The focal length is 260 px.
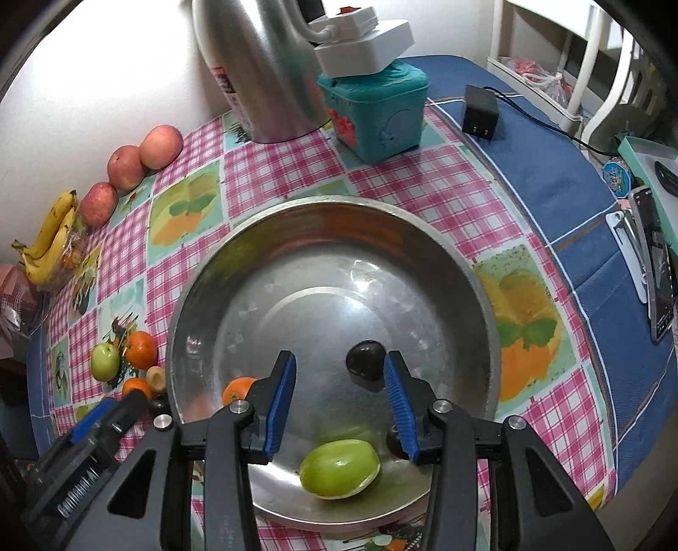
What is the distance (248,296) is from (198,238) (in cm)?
9.9

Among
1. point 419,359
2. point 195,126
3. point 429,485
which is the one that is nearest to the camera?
point 429,485

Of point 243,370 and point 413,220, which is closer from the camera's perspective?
point 413,220

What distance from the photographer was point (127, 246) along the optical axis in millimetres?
264

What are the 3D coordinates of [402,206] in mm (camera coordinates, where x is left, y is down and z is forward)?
(-55, -73, 211)

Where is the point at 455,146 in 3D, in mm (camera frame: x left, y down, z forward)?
(-125, -154, 225)

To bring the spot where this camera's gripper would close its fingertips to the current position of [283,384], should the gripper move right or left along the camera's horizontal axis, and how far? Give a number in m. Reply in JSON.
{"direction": "left", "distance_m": 0.022}

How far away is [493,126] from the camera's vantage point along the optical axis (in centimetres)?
20.2

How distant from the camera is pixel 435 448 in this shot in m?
0.06

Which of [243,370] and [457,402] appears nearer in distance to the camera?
[457,402]

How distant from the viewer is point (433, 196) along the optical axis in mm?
210

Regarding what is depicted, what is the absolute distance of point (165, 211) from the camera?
0.27m

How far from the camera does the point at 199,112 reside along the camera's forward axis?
308 mm

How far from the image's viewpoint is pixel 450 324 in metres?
0.17

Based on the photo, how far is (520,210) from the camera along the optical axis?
0.626 feet

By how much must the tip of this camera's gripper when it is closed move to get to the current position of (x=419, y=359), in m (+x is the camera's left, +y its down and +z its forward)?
(-0.055, 0.011, 0.041)

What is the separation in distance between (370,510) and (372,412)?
0.07m

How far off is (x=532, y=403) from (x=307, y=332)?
185 millimetres

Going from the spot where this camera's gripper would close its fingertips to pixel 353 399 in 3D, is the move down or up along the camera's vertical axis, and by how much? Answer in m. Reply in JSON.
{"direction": "down", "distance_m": 0.039}

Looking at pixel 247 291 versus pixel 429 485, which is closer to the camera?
pixel 429 485

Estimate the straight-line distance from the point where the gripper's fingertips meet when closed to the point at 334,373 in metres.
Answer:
0.05

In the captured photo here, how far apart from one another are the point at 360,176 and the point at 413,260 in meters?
0.10

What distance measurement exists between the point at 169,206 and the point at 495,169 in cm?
38.0

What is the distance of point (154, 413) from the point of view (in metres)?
0.17

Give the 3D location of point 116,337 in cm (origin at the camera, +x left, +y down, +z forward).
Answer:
(26.8, 5.6, 22.6)

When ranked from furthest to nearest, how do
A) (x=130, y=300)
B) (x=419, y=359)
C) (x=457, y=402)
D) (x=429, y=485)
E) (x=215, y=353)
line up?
(x=130, y=300), (x=215, y=353), (x=419, y=359), (x=457, y=402), (x=429, y=485)

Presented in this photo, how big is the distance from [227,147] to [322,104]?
5.48 inches
